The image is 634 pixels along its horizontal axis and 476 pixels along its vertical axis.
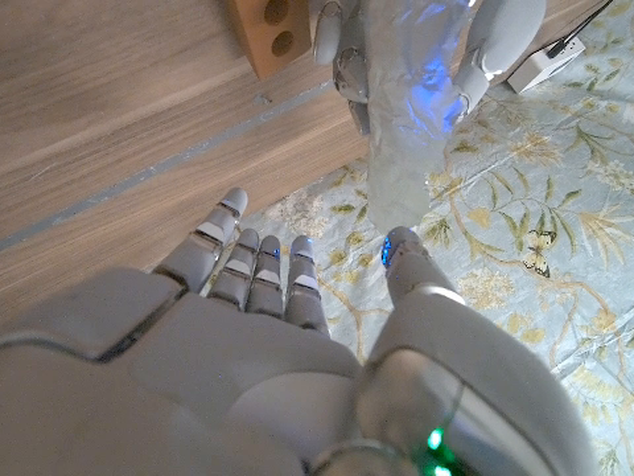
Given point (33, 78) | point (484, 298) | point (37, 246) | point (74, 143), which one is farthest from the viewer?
point (484, 298)

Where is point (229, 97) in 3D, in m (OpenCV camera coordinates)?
(-0.093, -0.135, 0.304)

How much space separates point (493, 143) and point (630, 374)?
438mm

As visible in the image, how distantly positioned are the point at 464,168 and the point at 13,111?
0.68m

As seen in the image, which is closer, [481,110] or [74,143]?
[74,143]

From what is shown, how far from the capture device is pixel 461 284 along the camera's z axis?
1.813 feet

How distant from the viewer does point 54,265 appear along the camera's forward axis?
36.6 centimetres

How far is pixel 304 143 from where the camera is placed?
476 mm

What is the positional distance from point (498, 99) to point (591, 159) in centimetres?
20.9

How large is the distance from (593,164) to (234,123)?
70.7cm

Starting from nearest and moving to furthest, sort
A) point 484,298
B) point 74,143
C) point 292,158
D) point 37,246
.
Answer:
1. point 74,143
2. point 37,246
3. point 292,158
4. point 484,298

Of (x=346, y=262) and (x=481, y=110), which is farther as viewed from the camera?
(x=481, y=110)

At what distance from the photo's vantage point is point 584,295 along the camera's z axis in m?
0.55

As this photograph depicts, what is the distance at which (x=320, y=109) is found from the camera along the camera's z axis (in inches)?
16.53

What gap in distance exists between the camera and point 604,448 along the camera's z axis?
1.689 ft

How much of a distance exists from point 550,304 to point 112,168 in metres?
0.69

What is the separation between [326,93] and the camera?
39.8 centimetres

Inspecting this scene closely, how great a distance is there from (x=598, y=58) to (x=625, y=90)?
92 millimetres

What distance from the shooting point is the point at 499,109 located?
0.70 metres

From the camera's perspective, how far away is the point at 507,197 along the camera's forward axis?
608 mm

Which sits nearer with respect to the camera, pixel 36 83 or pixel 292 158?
pixel 36 83

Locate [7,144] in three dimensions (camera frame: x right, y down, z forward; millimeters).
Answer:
(-243, -68, 211)

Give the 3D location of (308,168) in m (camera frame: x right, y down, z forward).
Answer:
(-0.019, -0.122, 0.566)
